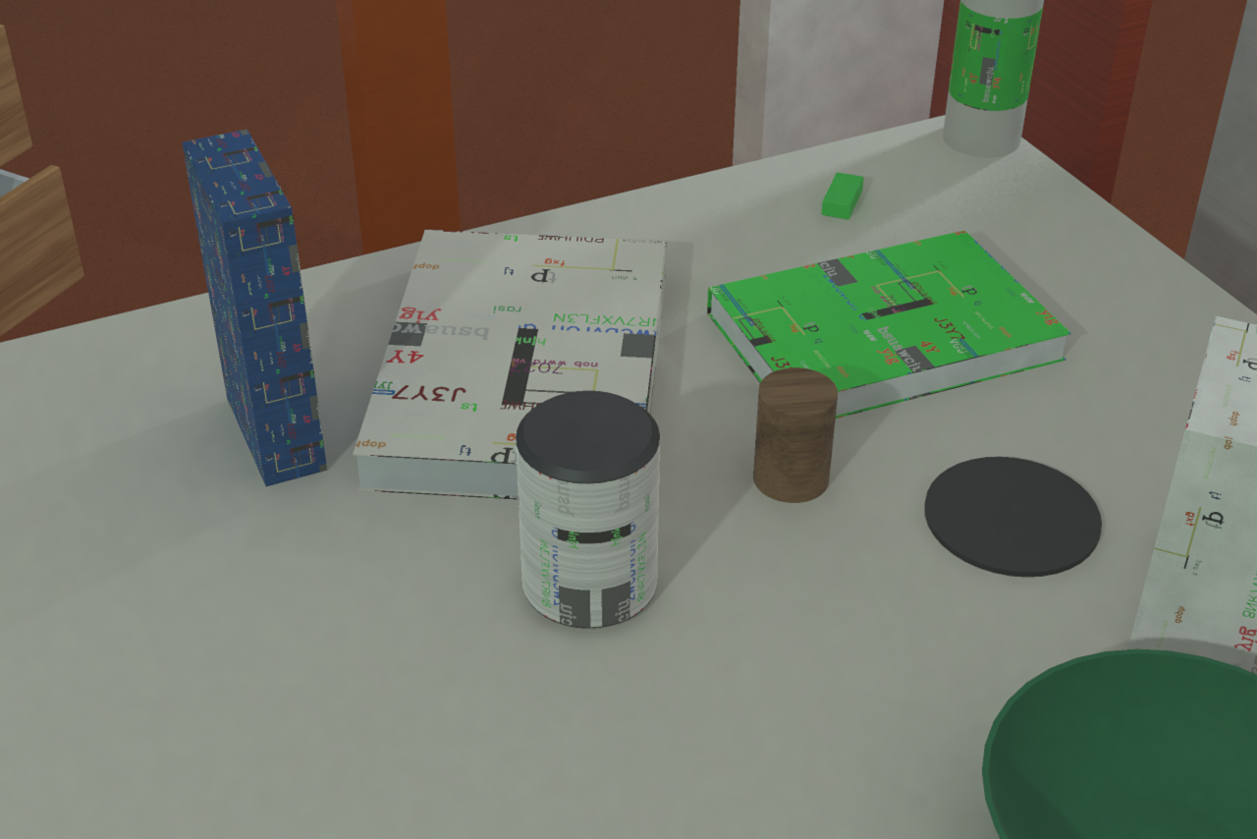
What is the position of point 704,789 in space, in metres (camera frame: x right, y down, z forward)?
(0.037, 0.180, 0.838)

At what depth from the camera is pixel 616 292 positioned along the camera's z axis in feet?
3.69

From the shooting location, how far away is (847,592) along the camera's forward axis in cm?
94.6

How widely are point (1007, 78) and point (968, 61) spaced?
0.03 m

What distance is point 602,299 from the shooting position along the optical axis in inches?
44.07

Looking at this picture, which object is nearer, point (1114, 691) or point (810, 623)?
point (1114, 691)

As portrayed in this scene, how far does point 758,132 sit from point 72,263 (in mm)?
911

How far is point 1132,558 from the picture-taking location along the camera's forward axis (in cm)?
96.9

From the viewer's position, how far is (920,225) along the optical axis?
124.5 centimetres

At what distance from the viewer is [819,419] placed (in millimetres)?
969

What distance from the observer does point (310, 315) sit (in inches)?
45.34

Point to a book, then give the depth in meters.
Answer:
(891,321), 1.112 meters

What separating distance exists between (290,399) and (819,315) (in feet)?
1.14

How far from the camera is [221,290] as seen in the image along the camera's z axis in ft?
3.19

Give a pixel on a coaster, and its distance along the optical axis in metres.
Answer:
[1012,517], 0.990 metres

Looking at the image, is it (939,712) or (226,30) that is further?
(226,30)

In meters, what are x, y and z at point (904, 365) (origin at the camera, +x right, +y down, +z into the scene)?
(0.172, -0.033, 1.074)

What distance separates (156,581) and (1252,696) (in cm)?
57.5

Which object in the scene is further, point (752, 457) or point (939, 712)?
point (752, 457)
